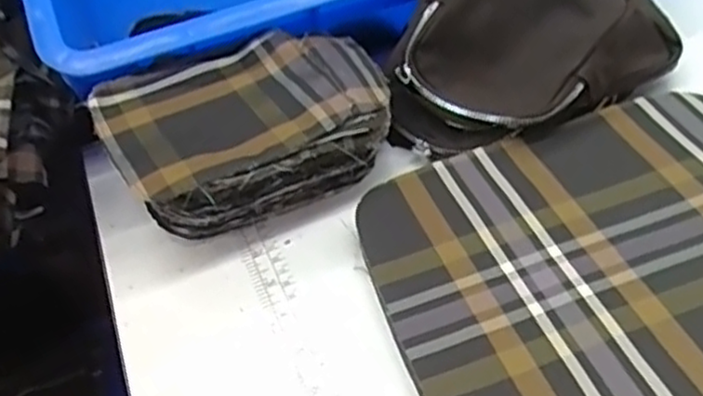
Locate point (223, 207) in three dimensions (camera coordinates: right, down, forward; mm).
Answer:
(-77, 6, 431)

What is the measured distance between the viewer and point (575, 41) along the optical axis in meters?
0.462

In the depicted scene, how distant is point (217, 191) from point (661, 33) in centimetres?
31.5

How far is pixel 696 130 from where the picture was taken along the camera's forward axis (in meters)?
0.434

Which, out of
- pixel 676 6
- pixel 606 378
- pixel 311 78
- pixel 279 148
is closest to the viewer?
pixel 606 378

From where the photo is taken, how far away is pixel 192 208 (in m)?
0.420

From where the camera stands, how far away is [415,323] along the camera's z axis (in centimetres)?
36.4

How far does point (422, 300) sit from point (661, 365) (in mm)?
116

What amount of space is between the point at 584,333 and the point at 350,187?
18.2cm

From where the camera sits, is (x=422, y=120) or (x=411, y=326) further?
(x=422, y=120)

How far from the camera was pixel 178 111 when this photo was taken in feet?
1.521

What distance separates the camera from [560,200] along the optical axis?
1.339 feet

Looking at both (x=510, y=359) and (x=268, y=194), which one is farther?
(x=268, y=194)

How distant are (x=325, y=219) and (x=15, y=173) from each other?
200 mm

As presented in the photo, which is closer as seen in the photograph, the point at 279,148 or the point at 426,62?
the point at 279,148

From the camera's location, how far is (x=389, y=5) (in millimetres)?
527

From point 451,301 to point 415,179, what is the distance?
0.093 meters

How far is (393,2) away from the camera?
0.527 m

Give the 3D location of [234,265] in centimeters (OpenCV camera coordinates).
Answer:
(-7.0, 4.1, 43.3)

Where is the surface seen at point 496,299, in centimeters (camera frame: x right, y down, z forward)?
(7.4, 5.2, 36.5)

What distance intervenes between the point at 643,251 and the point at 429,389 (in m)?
0.138

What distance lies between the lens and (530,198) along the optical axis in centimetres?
41.0

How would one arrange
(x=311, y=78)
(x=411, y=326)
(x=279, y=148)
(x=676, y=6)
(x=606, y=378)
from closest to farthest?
(x=606, y=378) < (x=411, y=326) < (x=279, y=148) < (x=311, y=78) < (x=676, y=6)
